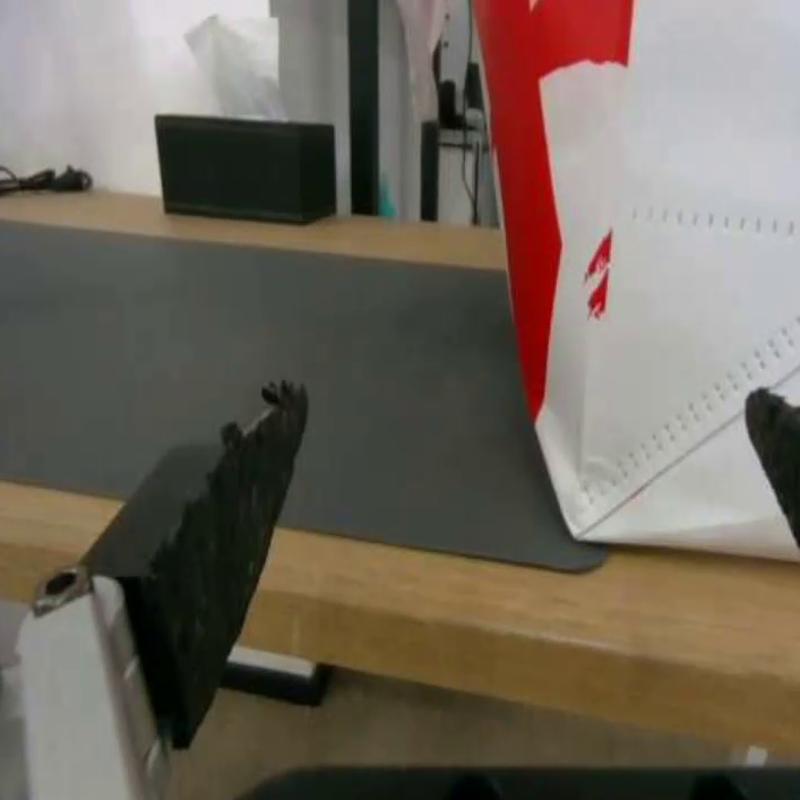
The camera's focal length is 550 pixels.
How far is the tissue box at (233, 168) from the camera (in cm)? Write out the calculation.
Physical span: about 23.1 cm
Edge pixels: (160, 164), (334, 175)
Apparent span = sqrt((334 - 160)^2 + (175 - 164)^2) = 174 px
Depth = focal length * physical span / apparent span = 550 * 23.1 / 174 = 73.0 cm
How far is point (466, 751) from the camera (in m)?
1.112
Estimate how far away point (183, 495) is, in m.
0.087
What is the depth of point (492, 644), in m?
0.199
